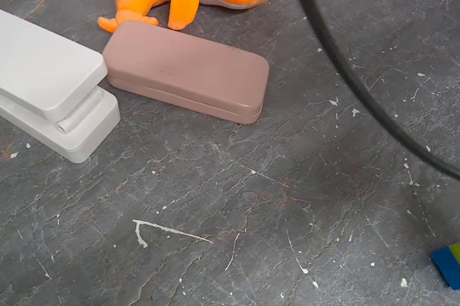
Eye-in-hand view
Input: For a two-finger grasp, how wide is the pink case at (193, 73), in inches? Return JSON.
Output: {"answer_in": 2.7}
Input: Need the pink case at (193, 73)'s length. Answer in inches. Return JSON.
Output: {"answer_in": 6.2}
